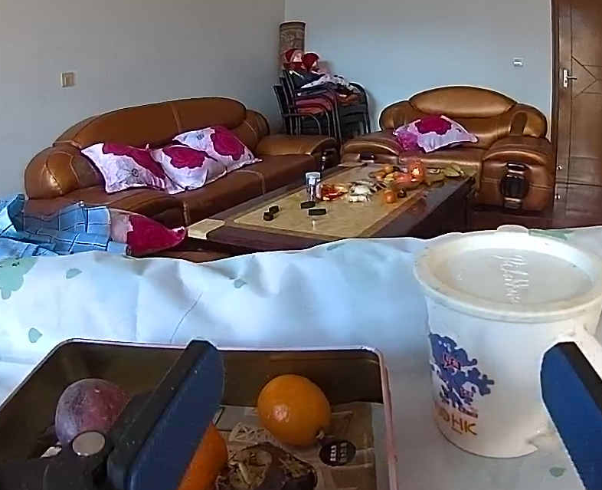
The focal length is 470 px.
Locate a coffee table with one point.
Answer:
(337, 213)

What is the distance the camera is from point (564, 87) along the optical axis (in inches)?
137.61

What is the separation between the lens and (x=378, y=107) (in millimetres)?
4312

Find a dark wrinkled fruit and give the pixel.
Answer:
[266, 485]

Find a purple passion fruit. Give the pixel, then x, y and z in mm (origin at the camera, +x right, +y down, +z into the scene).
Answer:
[88, 408], at (-108, 81, 208)

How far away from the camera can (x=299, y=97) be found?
404.8 cm

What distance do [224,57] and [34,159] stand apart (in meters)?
1.98

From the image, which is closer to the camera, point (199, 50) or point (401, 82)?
point (199, 50)

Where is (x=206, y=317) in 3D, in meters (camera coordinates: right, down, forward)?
(-0.066, 0.050, 0.319)

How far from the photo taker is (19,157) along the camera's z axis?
2.42 meters

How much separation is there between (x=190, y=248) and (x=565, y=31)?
3.65 metres

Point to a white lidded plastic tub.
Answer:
(508, 335)

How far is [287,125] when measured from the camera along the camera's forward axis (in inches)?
164.33

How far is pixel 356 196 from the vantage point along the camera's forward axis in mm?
1961

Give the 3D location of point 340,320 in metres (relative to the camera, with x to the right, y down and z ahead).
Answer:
(0.025, 0.049, 0.307)

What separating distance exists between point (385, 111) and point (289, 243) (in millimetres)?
2766

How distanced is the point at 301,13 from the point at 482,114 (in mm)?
2177

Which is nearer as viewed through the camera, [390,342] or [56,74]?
[390,342]

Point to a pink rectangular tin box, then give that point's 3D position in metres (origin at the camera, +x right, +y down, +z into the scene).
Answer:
[390,466], at (0.032, 0.085, 0.164)

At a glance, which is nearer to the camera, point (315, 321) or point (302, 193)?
point (315, 321)

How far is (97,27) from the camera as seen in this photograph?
271.8 cm

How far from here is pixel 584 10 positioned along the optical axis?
3177 mm
